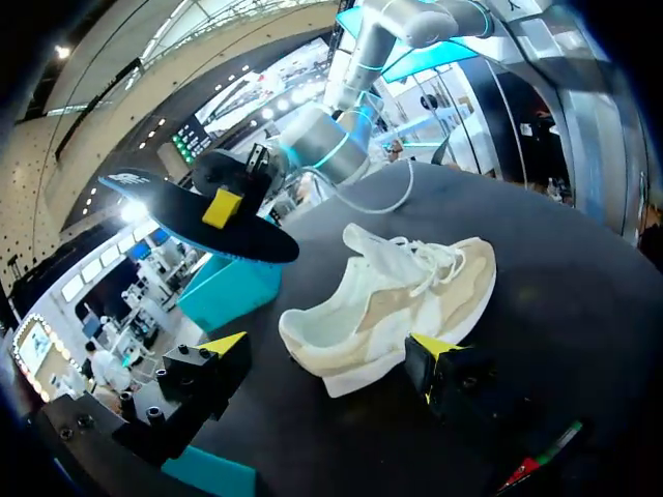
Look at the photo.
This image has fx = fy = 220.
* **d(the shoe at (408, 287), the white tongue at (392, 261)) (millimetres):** 32
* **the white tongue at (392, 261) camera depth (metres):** 0.190
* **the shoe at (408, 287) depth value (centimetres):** 19.5
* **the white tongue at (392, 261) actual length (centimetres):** 9.4
